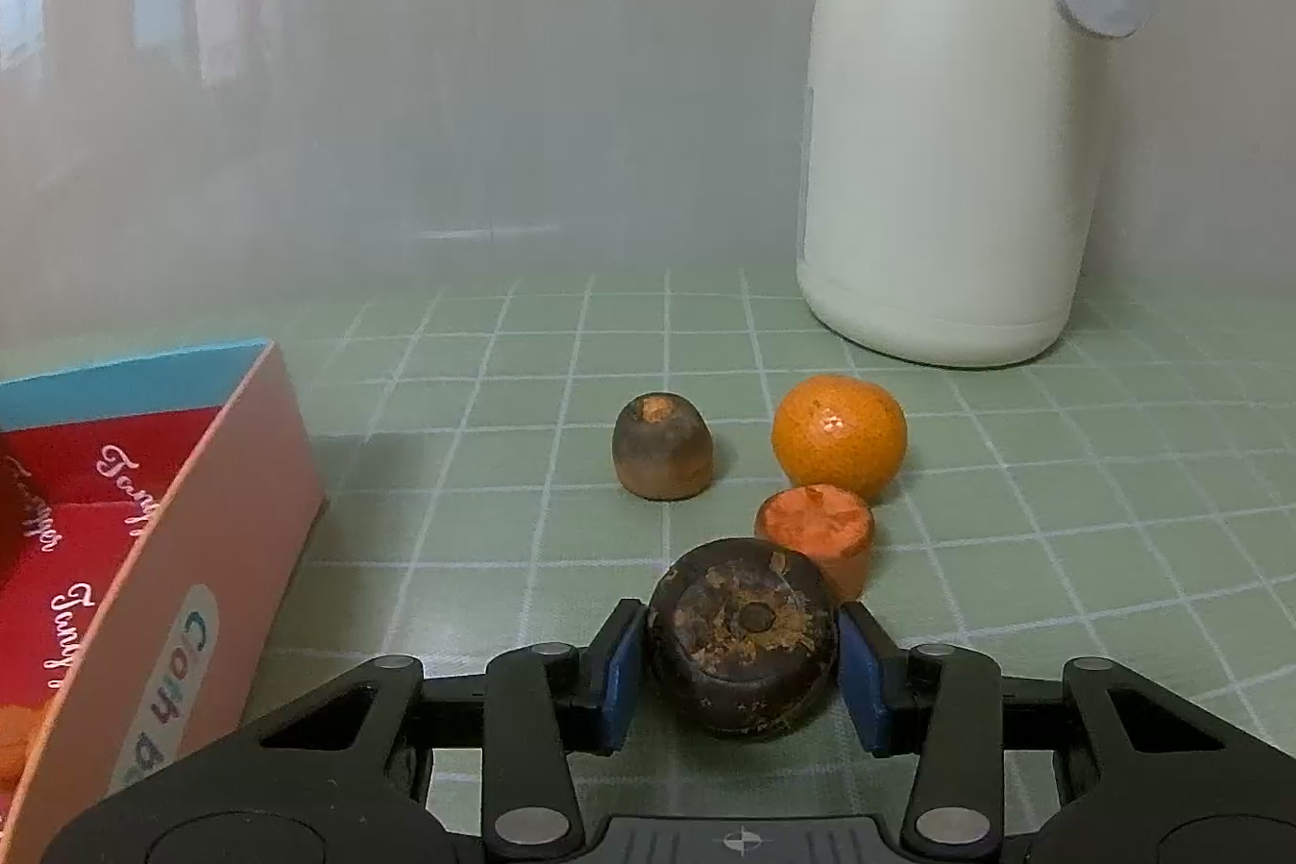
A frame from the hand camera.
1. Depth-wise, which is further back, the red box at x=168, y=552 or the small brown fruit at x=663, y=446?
small brown fruit
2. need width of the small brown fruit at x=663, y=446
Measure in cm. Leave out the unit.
3.1
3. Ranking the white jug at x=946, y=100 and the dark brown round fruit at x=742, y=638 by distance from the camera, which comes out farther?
white jug
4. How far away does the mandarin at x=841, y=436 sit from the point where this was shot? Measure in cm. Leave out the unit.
19.8
